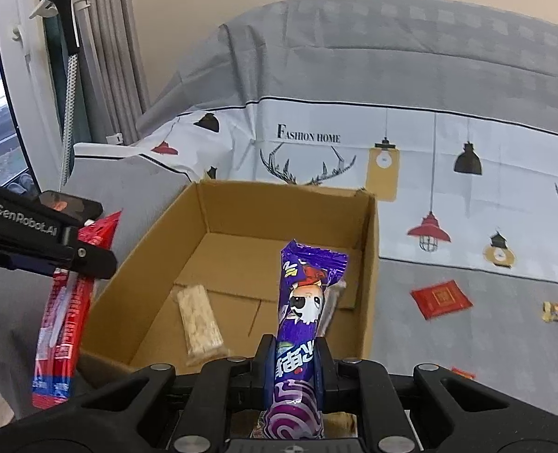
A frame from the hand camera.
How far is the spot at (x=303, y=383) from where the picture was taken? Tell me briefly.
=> Estimated at 108 mm.
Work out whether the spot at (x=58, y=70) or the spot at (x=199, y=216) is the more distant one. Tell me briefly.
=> The spot at (x=58, y=70), by depth.
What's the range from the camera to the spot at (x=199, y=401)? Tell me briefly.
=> Approximately 70 mm.
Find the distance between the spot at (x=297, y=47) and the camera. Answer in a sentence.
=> It's about 677 mm away.
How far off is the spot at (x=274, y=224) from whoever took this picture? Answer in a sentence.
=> It's 561 mm away.
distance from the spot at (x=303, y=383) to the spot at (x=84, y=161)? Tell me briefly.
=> Estimated: 606 mm.
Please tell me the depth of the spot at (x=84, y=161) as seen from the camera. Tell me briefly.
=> Roughly 558 mm from the viewpoint.
